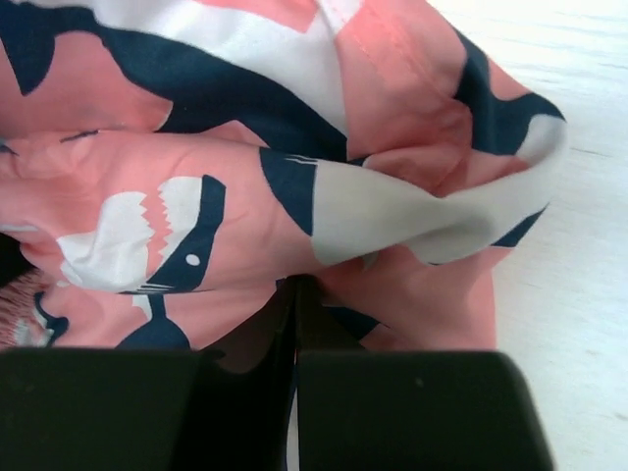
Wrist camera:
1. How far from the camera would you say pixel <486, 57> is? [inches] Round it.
approx. 4 in
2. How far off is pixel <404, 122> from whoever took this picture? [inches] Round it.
approx. 4 in
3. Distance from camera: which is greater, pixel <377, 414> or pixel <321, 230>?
pixel <321, 230>
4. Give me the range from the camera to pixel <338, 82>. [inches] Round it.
approx. 4 in
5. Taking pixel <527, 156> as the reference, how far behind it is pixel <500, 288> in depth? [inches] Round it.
approx. 1 in
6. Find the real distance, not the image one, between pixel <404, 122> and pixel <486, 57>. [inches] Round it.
approx. 1 in
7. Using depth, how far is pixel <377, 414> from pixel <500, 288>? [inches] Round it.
approx. 5 in
